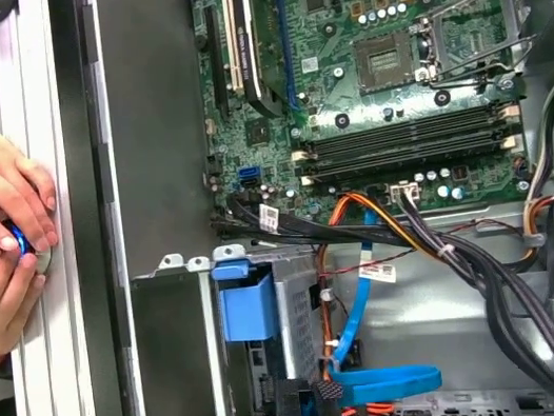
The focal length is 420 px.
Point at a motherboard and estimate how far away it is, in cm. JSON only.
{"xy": [379, 88], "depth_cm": 32.4}
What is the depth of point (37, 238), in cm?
43.6
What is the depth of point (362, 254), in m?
0.285
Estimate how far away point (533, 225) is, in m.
0.273
